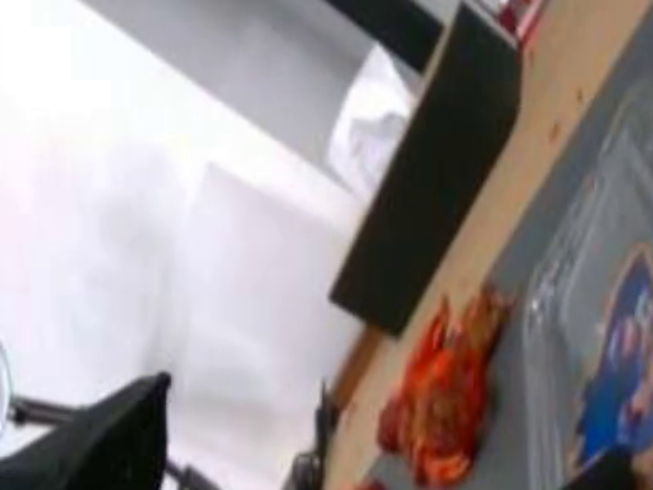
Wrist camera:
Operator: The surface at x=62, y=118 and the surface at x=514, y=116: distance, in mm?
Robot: about 496 mm
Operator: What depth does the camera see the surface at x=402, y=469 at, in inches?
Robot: about 24.4 in
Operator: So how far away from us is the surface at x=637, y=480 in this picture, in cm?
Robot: about 26.4 cm
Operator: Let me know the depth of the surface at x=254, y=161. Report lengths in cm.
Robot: about 88.4 cm
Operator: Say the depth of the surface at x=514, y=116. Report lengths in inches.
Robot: about 27.1 in
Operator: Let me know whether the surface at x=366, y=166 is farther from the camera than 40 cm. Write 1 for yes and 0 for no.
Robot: 1
